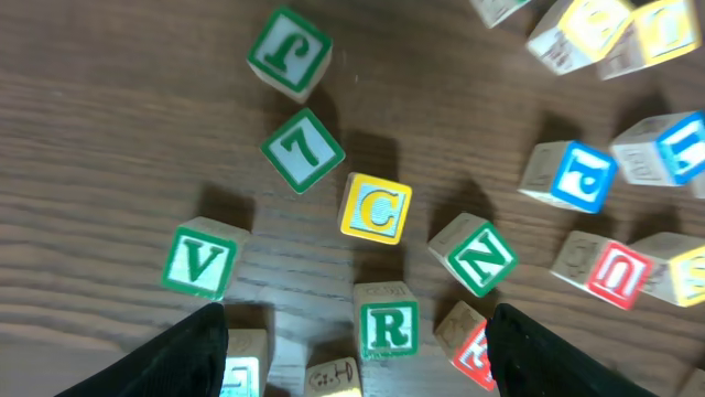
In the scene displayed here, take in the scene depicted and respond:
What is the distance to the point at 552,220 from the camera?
0.215 metres

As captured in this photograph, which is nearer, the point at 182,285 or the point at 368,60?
the point at 182,285

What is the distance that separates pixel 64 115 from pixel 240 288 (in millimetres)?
128

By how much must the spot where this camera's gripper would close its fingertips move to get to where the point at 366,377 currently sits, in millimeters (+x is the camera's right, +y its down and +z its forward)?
(7, 73, 117)

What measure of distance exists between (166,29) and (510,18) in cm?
18.7

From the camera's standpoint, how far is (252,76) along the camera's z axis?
190mm

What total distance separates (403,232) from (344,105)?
0.079m

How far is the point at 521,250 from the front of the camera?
21.5cm

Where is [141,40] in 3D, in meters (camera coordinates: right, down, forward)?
(-0.110, -0.082, 0.183)

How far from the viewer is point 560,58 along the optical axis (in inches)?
7.68

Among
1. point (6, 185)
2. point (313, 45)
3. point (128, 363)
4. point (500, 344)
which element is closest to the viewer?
point (128, 363)

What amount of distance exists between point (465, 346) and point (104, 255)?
19.8 centimetres

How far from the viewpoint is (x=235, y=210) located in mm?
196

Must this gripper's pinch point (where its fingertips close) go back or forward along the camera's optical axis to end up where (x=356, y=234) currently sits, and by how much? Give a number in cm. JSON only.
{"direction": "forward", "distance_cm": 7.8}

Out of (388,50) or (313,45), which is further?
(388,50)

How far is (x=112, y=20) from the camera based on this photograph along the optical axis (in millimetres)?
181

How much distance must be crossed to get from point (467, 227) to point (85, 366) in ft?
0.727

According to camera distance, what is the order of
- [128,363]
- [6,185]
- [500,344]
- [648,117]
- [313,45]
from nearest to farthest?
[128,363] < [500,344] < [313,45] < [6,185] < [648,117]

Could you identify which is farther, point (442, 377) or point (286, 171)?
point (442, 377)

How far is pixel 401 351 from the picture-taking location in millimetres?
181

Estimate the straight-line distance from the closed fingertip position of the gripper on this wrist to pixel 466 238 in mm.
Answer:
102

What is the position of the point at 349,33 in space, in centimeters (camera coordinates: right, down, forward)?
(-0.3, -8.9, 19.3)

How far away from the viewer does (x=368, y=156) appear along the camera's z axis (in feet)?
0.658

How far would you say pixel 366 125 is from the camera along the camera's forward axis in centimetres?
19.9

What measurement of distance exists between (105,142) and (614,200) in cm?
29.4

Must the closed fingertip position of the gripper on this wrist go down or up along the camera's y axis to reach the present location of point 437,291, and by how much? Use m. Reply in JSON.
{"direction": "down", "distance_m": 0.021}

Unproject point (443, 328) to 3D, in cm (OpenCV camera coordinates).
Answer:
(5.1, 7.5, 20.8)
